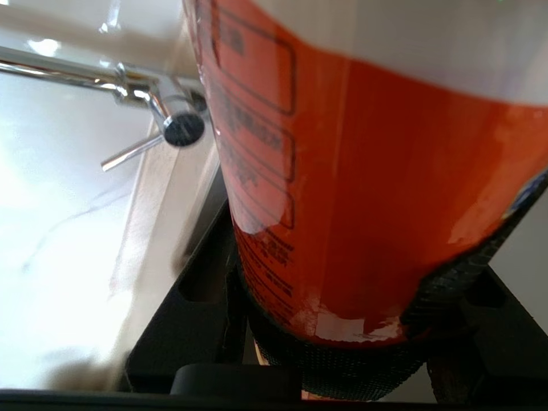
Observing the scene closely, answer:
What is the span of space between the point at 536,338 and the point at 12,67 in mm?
443

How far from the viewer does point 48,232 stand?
1.779 feet

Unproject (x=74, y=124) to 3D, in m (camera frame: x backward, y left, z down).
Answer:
(-0.459, 0.238, -0.097)

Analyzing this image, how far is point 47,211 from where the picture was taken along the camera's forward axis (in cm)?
51.9

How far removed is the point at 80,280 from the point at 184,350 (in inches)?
25.36

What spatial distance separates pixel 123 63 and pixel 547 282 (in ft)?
1.61

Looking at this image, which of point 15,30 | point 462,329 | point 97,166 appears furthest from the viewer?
point 97,166

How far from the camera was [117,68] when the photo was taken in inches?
16.47

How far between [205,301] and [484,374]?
0.183 feet

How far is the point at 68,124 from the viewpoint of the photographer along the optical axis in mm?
456

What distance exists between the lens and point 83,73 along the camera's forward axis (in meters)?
0.40

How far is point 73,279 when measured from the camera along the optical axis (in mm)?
624

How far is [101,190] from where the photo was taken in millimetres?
536

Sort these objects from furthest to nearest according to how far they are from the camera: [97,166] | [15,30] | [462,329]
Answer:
[97,166] > [15,30] > [462,329]

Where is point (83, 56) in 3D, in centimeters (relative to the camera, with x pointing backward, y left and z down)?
(-40.4, 19.9, -15.7)

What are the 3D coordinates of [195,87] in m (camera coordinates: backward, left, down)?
(-0.440, 0.090, -0.137)

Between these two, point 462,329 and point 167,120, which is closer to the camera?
point 462,329

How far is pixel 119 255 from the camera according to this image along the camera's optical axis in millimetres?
630

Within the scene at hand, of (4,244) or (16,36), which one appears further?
(4,244)

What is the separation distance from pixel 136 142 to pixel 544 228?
1.595 feet

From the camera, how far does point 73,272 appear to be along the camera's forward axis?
0.61m

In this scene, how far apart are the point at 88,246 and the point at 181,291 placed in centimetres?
57.8
